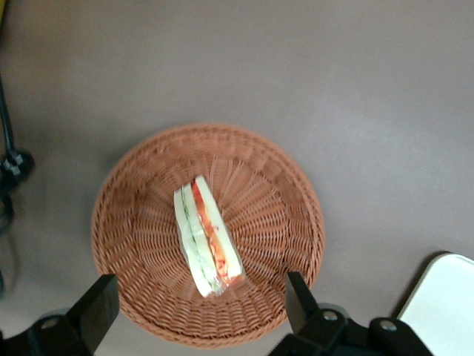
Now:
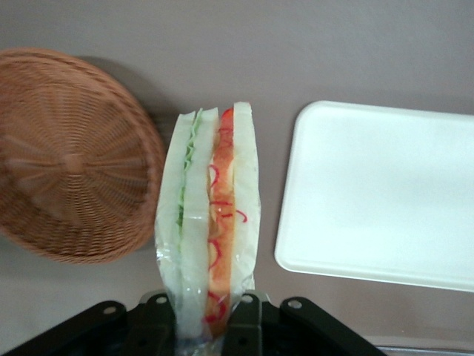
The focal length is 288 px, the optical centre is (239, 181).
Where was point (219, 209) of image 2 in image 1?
out of view
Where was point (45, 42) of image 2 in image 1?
[240, 122]
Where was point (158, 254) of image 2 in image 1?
moved
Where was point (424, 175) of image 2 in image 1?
out of view
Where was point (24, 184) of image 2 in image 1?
[144, 236]
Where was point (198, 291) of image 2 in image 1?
out of view
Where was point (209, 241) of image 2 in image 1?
out of view
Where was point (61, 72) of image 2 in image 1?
[255, 155]
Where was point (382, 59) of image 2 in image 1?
out of view
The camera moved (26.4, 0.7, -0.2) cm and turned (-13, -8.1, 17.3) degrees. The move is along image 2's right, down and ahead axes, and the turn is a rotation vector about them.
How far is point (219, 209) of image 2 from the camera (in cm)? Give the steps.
In image 1: out of view, so can't triangulate
Depth by eye ≈ 10.8 cm
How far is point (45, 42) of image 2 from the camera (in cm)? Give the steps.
In image 1: (240, 122)
Lens distortion: small
Corrected for the turn = (240, 122) rotated by (13, 8.1, -17.3) degrees = (253, 46)
Shift in x = 253 − 45 = 208 px
Pixels from centre = 253 − 239 = 14 px
Depth = (focal length × move right − pixels from centre × move ahead) ÷ shift = (288 × 26.4 − 14 × (-0.2)) ÷ 208 = (7603.2 − (-2.8)) ÷ 208 = 7606 ÷ 208 = 36.6 cm
